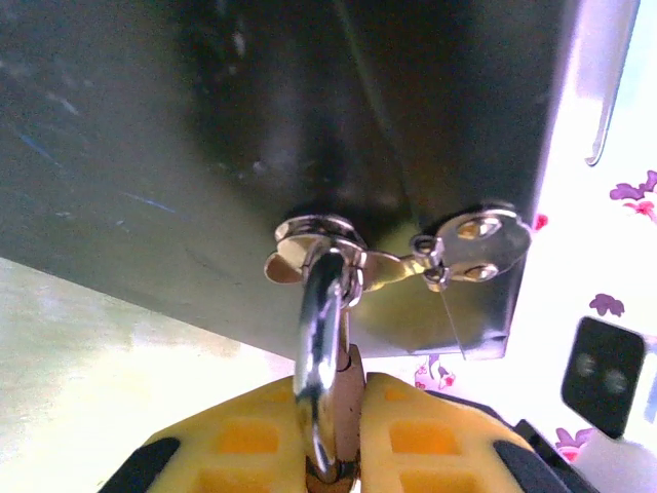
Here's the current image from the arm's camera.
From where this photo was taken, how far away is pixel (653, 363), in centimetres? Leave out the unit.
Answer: 14.4
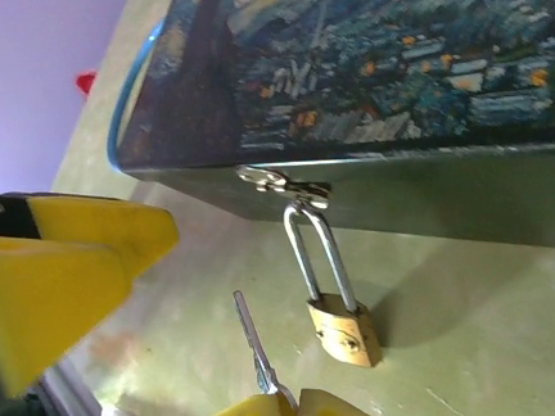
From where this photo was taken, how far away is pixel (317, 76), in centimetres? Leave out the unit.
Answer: 15.9
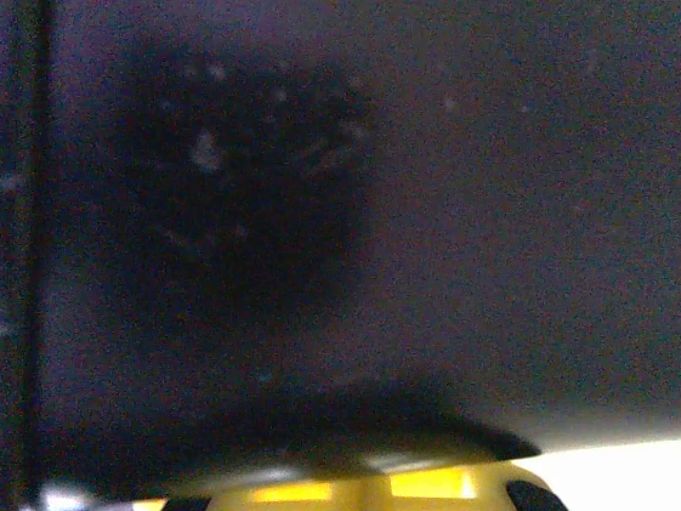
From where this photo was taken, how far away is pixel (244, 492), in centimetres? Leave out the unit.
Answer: 6.4
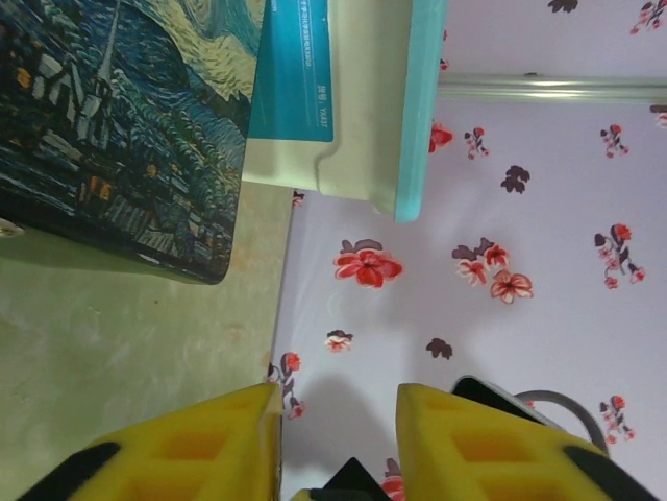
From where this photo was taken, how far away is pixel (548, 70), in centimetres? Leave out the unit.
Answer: 74.0
